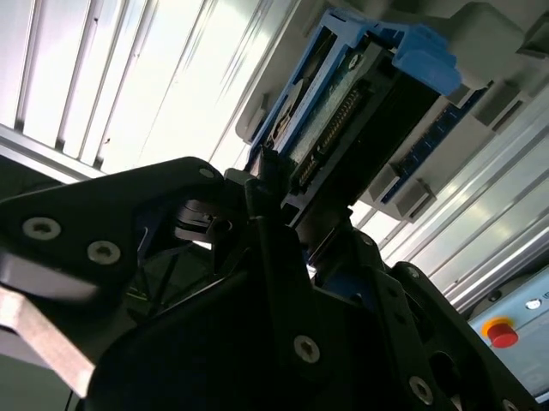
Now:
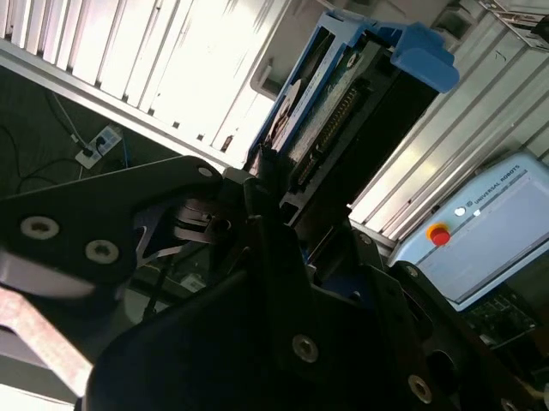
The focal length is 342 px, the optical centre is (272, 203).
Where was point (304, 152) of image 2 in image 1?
moved
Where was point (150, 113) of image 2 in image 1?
[96, 165]
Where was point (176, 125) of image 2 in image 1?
hidden
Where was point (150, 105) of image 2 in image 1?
[96, 155]
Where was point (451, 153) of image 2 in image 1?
[523, 223]
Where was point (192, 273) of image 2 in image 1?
hidden
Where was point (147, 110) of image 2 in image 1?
[93, 162]
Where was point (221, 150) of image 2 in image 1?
hidden
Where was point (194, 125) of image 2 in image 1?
hidden
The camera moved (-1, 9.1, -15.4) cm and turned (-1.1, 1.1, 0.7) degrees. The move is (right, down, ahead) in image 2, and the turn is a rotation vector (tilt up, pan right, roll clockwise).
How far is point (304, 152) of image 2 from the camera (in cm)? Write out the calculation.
In image 1: it moved, so can't triangulate
Depth ~ 12.6 cm
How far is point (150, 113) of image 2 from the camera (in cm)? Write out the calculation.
In image 1: (96, 165)
Lens distortion: small
With the camera's turn undone = (96, 165) rotated by (1.1, -1.1, -0.7) degrees = (87, 160)
Disparity in x = 87 - 150 = -63 px
Pixels from centre = 87 - 272 = -185 px
Depth = (focal length * move right - pixels from centre * move ahead) / disparity = (342 * (-1) - (-185) * (-15.4)) / (-63) = (-342 - 2849) / (-63) = -3191 / (-63) = 50.7 cm
